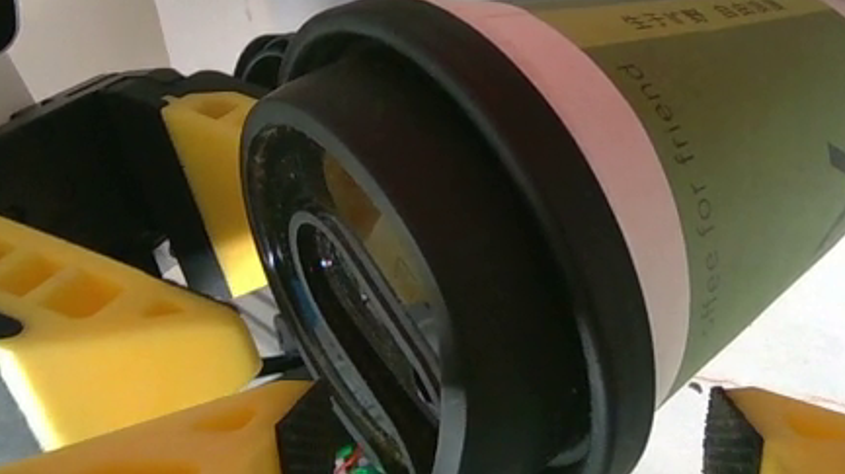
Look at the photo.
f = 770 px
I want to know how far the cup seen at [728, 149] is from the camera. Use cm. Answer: 11.5
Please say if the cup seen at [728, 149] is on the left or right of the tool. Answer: right
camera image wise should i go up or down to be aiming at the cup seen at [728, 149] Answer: up
